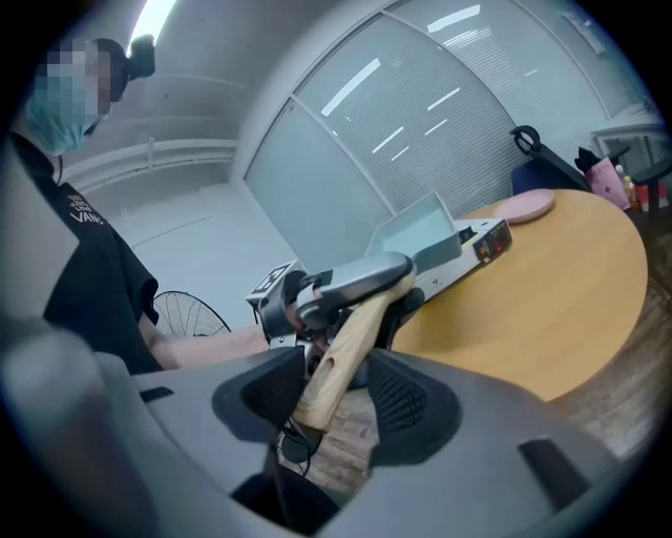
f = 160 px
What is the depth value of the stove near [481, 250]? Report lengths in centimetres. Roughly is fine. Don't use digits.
Thirty-one centimetres.
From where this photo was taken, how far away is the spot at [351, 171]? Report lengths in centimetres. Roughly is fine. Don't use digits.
One hundred ten centimetres.
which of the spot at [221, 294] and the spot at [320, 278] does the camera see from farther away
The spot at [221, 294].
